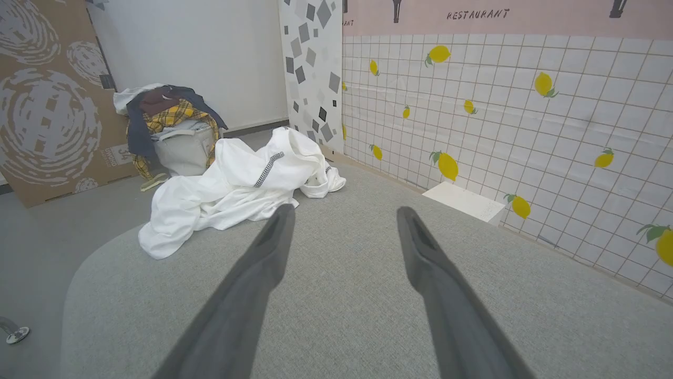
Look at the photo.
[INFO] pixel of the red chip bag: No red chip bag visible
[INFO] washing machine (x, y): Not in frame
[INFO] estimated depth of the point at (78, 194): 128 cm
